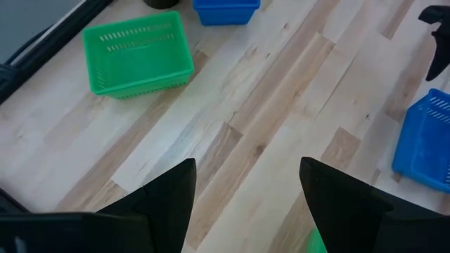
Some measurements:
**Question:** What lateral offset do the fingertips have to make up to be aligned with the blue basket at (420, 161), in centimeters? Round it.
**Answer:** 34 cm right

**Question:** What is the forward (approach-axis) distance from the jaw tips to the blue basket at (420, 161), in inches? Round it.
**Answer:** Approx. 10 in

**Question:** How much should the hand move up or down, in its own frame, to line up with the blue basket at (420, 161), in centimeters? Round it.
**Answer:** 14 cm down

